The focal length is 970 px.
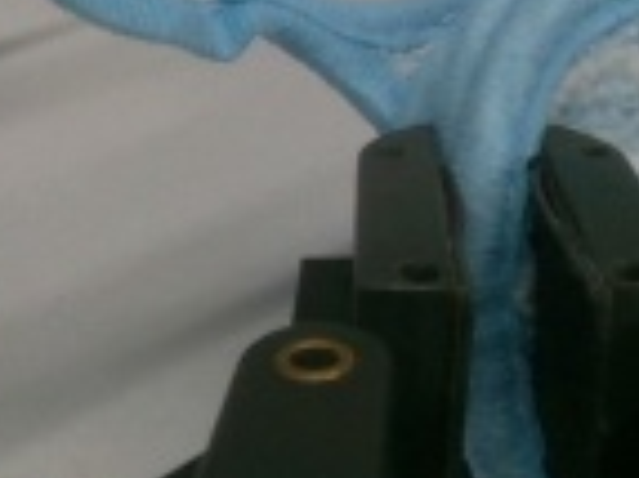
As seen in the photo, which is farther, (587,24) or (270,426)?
(587,24)

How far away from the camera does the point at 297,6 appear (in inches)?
4.01

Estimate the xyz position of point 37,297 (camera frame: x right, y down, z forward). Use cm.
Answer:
(-4.3, 0.9, 15.3)

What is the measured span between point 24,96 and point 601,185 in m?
0.115

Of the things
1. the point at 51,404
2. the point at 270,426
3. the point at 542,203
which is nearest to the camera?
the point at 270,426

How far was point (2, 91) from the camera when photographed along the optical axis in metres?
0.169

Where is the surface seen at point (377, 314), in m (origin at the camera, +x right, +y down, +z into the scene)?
(0.005, 0.006, 0.075)

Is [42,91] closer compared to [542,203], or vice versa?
[542,203]

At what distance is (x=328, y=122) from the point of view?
7.08 inches

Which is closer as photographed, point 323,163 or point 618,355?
point 618,355

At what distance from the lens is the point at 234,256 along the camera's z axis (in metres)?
0.163

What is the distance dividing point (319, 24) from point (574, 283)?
0.042m

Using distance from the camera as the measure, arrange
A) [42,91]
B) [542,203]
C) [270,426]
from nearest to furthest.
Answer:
[270,426] → [542,203] → [42,91]

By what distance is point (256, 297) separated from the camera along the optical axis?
161 millimetres

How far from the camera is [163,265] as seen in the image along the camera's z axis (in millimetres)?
160

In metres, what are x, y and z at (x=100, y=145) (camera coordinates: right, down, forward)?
(-0.037, -0.016, 0.168)

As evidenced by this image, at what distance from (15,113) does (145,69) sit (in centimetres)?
2.4

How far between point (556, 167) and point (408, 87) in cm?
2.2

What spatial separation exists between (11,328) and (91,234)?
2.0 centimetres

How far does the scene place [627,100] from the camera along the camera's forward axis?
0.106 m

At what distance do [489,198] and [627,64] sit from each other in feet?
0.090

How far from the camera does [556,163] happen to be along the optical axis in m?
0.090

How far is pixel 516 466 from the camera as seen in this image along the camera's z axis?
90 mm
